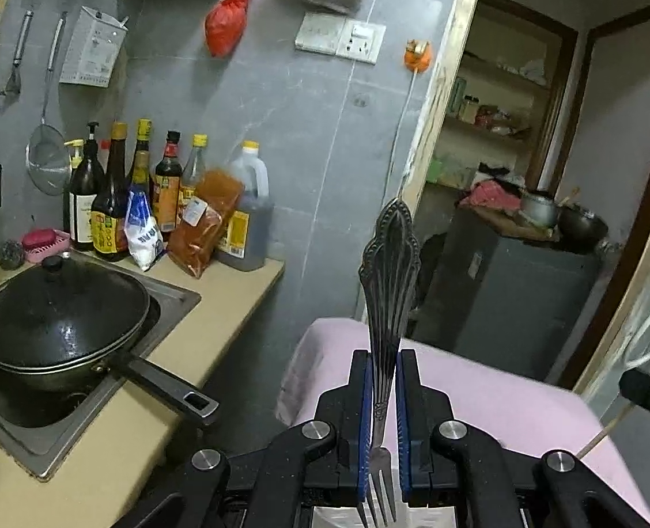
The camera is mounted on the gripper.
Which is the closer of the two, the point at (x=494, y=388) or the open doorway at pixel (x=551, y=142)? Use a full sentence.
Depth-wise, of the point at (x=494, y=388) and the open doorway at pixel (x=551, y=142), the nearer is the point at (x=494, y=388).
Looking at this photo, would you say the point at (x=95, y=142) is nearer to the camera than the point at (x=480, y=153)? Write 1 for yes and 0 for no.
1
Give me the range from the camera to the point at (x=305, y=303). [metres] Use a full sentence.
Measured from the camera, the point at (x=305, y=303) is 0.837 m away.
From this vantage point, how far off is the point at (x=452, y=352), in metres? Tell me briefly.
The depth of the point at (x=452, y=352) is 1.241 m.
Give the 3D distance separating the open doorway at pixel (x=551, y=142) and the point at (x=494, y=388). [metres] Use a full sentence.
From the open doorway at pixel (x=551, y=142) to the point at (x=494, y=388) it is 1.749 m.
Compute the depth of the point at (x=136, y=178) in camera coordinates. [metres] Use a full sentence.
The image puts the point at (x=136, y=178) at a depth of 0.670 m.
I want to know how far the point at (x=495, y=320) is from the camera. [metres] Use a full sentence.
Relative to the camera, the point at (x=495, y=320) sits at a depth of 1.157 m.
